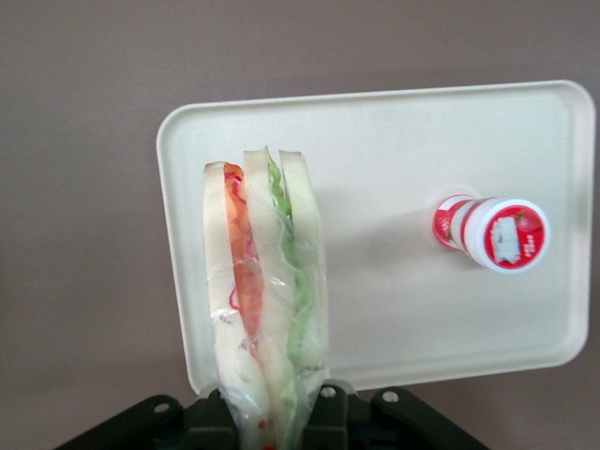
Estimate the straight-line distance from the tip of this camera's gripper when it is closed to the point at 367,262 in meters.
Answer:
0.179

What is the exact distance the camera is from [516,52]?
1.026 feet

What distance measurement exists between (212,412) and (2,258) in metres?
0.307

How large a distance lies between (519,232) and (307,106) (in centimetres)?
18.9

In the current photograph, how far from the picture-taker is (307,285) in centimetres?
11.3

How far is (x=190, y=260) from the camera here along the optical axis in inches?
12.40

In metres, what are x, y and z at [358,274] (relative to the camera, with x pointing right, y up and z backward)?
(0.050, -0.039, -0.328)

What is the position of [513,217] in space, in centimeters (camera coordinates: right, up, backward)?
(14.7, 0.9, -25.3)

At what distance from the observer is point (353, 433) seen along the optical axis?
103 millimetres

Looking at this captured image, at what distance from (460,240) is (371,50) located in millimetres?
173

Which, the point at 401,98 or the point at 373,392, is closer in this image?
the point at 401,98

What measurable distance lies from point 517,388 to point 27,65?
524 mm

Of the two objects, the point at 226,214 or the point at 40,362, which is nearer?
the point at 226,214

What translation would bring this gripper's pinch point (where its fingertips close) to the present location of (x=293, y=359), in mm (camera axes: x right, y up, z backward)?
(10, 16, 60)

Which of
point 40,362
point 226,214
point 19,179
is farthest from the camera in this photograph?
point 40,362

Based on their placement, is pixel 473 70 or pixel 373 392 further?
pixel 373 392

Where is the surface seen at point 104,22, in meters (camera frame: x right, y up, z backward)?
(-0.158, 0.166, -0.287)

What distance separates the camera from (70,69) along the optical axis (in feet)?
0.952

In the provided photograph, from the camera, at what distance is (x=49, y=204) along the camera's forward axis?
0.996 feet

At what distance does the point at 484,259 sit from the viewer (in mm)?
258

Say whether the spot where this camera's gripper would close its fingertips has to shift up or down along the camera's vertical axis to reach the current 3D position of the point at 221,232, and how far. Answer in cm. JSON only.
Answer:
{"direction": "up", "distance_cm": 5.2}

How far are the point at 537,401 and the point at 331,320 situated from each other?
22.9cm

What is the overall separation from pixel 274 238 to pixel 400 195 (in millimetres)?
228

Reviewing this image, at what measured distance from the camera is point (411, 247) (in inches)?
12.90

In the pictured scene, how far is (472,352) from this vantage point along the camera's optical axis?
34.7 cm

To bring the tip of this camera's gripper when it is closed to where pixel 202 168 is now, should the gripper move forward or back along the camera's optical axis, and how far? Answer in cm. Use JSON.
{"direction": "forward", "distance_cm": 14.1}

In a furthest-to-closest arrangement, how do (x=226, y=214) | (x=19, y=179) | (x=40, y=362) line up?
(x=40, y=362) → (x=19, y=179) → (x=226, y=214)
